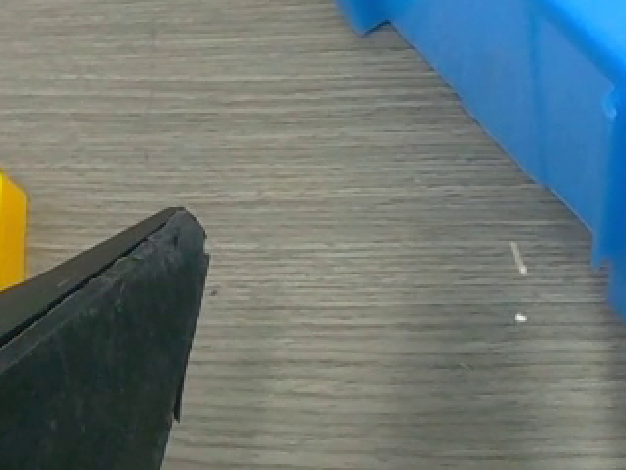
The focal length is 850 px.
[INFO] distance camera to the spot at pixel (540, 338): 22.9 cm
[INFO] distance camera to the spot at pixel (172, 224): 14.5 cm
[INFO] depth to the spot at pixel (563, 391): 22.2 cm
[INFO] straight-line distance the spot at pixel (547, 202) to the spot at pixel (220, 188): 10.2 cm
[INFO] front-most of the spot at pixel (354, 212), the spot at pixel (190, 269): the spot at pixel (190, 269)
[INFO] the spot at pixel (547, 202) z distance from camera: 24.6 cm
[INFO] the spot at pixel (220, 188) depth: 27.6 cm
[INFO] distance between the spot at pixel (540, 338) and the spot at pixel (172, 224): 12.3 cm
